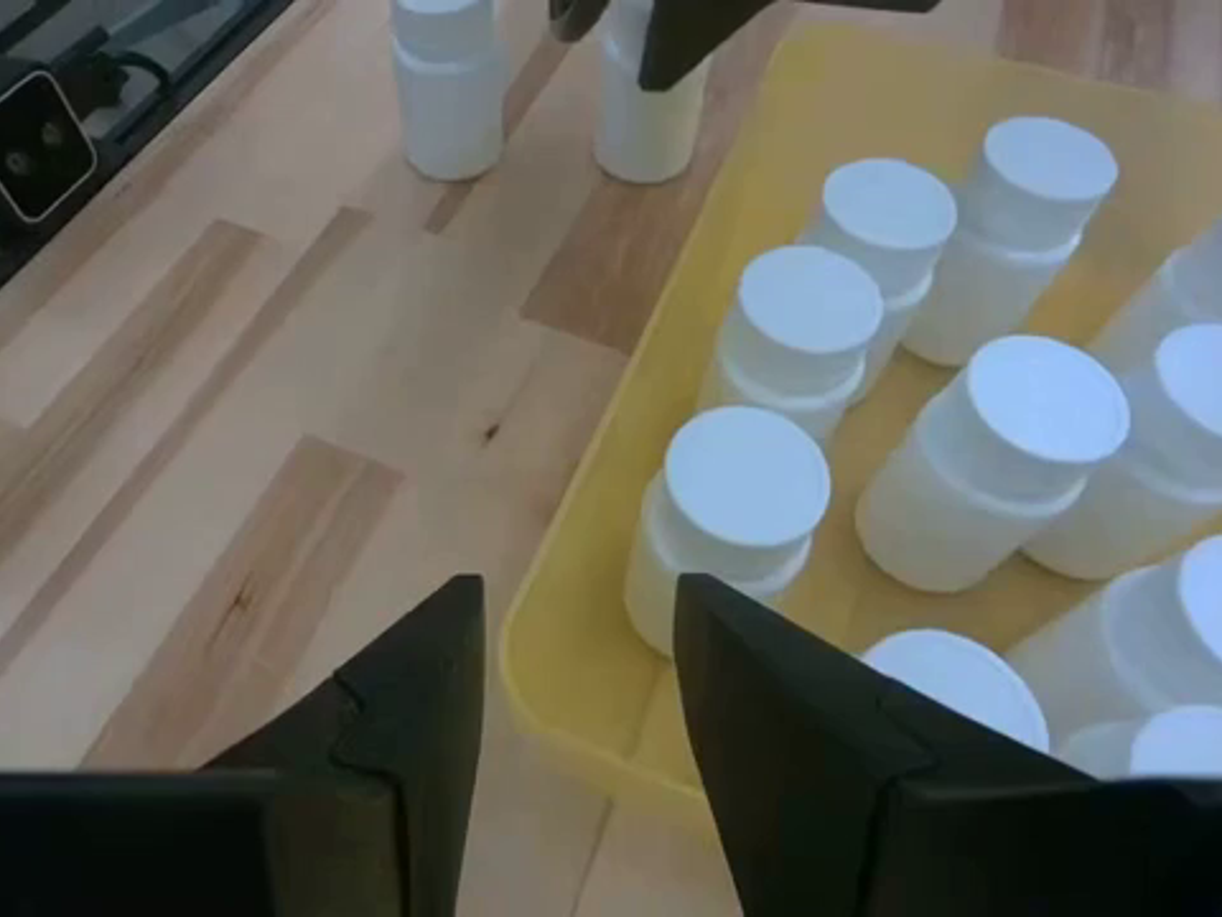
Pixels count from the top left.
<question>Give me the longest visible dimension of the white bottle at (1011, 436).
A) 74 mm B) 42 mm C) 129 mm</question>
<answer>A) 74 mm</answer>
<question>Quick one: is the white bottle at (1011, 436) under 20 mm wide?
A) No B) Yes</question>
<answer>A) No</answer>
<question>Let me know the depth of the tray at (869, 92).
A) 169 mm B) 278 mm</question>
<answer>B) 278 mm</answer>
